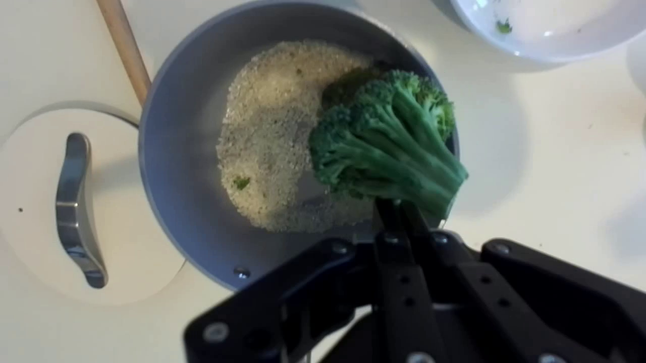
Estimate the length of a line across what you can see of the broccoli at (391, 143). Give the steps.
Real size ≈ 5.7 cm
Endpoints: (378, 197), (409, 72)
Apparent size = √((409 − 378)² + (197 − 72)²) = 129 px
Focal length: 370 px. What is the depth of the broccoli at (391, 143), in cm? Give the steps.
Distance from the camera = focal length × real size / apparent size = 370 × 5.7 / 129 = 16.3 cm
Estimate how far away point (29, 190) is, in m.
0.355
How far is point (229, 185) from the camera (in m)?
0.333
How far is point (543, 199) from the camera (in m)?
0.345
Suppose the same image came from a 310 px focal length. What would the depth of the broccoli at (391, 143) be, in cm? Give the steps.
Distance from the camera = focal length × real size / apparent size = 310 × 5.7 / 129 = 13.7 cm
